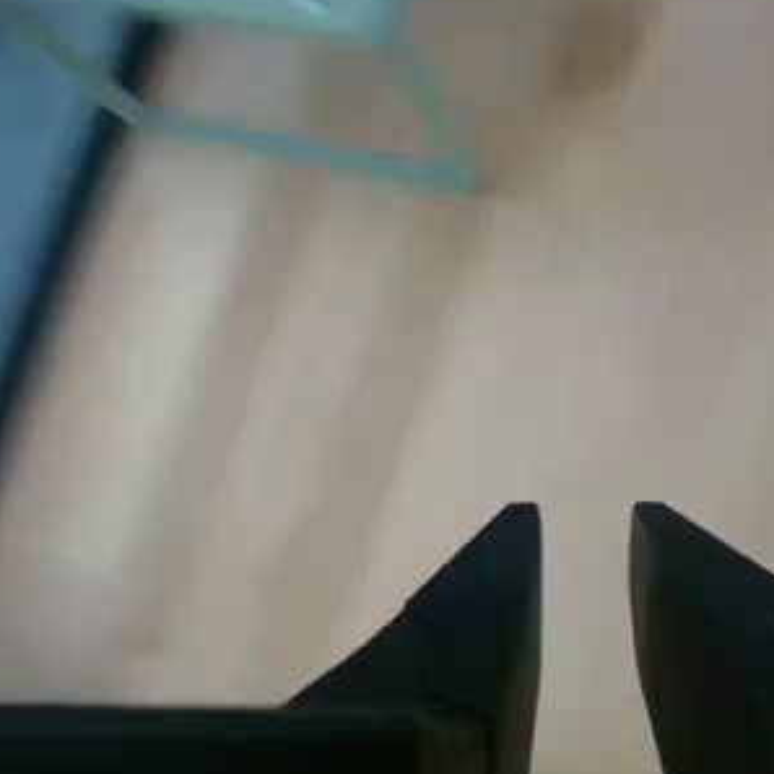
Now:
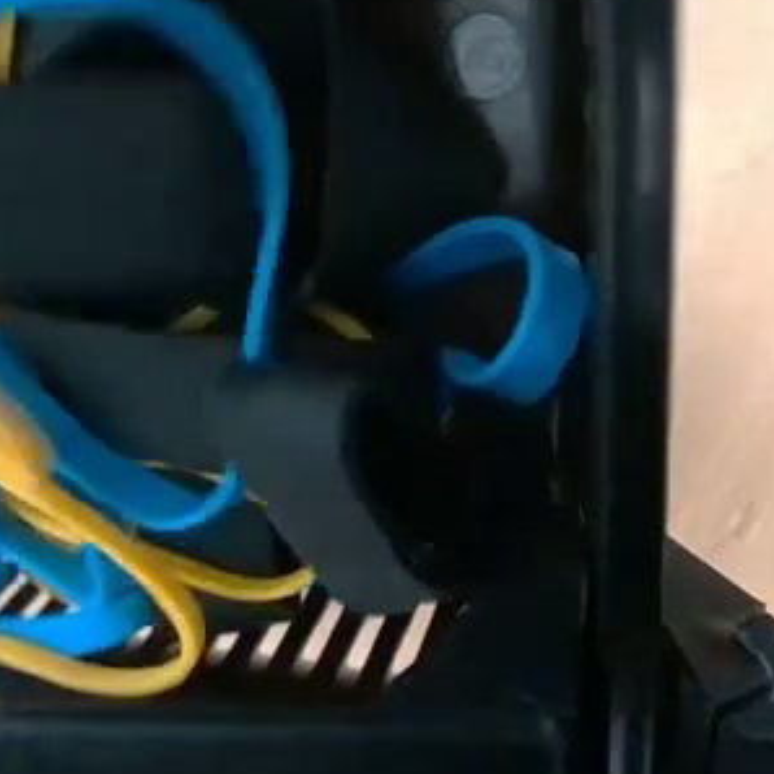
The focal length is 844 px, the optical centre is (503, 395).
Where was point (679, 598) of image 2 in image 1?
on the gripper
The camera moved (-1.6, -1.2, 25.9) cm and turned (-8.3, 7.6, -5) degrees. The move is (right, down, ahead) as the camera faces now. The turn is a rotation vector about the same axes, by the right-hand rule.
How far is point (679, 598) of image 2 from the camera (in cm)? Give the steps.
Match in image 1: it moves with the camera, so can't triangulate
Depth by eye ≈ 7.7 cm
